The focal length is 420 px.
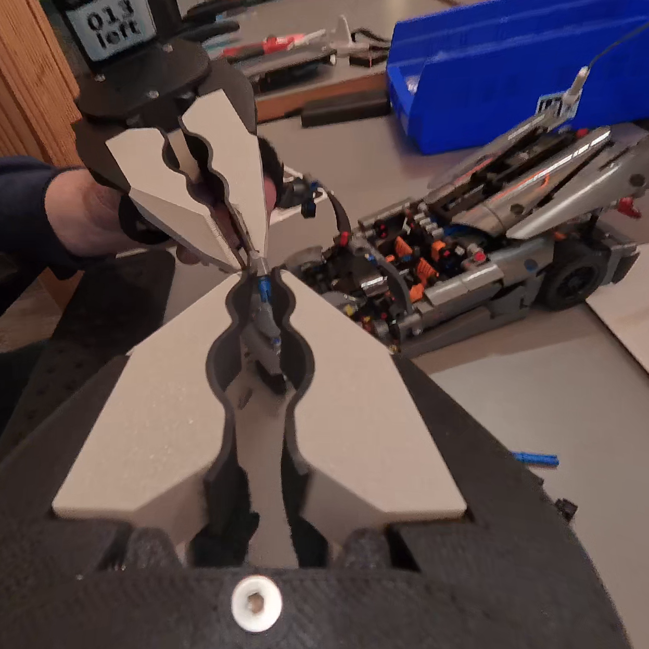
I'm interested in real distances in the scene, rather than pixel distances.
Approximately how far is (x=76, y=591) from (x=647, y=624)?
236 mm

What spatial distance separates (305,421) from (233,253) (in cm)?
9.6

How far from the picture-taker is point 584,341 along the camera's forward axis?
0.991ft

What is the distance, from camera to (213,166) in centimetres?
17.1

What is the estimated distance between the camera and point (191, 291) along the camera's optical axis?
1.272ft

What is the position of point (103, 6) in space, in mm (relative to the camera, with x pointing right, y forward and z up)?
(-107, 184, 154)

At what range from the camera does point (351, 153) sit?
1.796 feet

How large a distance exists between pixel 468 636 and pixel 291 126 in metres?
0.70

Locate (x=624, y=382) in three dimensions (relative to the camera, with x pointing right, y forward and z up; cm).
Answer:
(17.2, 27.8, -3.3)

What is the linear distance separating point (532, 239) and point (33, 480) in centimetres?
30.4

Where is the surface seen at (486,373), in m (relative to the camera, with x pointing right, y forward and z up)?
(0.101, 0.292, -0.031)

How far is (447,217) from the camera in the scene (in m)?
0.30

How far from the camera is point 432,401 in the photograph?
3.45 inches

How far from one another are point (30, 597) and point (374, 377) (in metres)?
0.07

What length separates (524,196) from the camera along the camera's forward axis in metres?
0.29

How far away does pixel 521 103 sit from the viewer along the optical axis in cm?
47.6

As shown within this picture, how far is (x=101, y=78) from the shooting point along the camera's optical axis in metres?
0.21
